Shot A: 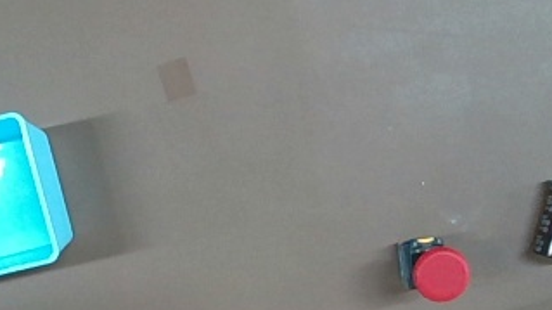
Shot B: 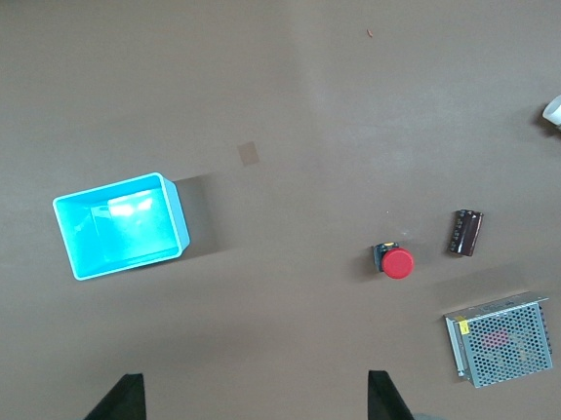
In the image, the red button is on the right.
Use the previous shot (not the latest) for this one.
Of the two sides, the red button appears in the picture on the right.
